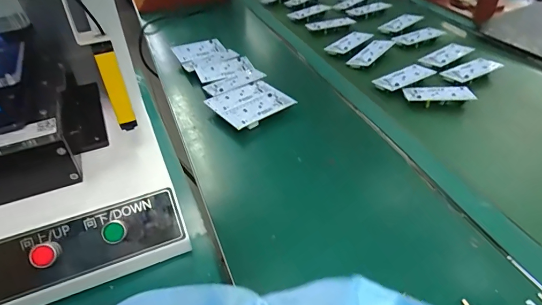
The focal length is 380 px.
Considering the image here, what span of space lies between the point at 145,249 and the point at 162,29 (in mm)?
669

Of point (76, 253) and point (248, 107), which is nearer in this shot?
point (76, 253)

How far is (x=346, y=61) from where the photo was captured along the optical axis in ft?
2.676

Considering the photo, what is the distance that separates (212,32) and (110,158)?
2.465 feet

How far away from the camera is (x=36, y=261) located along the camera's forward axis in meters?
0.433

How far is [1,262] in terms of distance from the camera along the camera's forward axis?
43.5cm

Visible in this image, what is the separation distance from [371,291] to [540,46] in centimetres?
77.5

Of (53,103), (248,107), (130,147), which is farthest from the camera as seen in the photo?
(248,107)

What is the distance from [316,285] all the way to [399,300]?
7.3 centimetres

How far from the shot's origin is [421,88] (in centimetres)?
68.1

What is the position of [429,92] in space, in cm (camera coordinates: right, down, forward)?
(28.3, -10.8, 67.2)

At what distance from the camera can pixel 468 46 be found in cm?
81.8

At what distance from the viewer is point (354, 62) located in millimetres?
799

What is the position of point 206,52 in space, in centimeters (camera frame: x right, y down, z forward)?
(-13.8, -21.5, 80.4)

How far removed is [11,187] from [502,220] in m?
0.606

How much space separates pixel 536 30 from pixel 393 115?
20.60 inches

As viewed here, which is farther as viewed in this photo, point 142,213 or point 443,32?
point 443,32

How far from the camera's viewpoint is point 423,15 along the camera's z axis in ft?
3.104

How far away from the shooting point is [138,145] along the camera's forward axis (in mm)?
563

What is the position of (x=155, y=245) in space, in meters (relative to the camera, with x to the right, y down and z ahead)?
(-0.148, 0.119, 0.484)

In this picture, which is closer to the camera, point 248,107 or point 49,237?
point 49,237

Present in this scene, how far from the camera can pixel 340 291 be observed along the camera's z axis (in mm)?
330

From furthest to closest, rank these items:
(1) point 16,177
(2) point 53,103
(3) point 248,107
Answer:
(3) point 248,107, (2) point 53,103, (1) point 16,177
